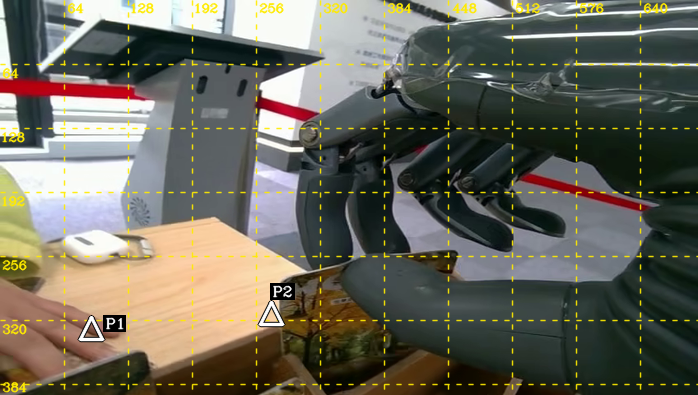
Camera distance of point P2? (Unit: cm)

35.3

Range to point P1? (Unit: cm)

30.7

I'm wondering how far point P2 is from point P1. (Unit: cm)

14.9

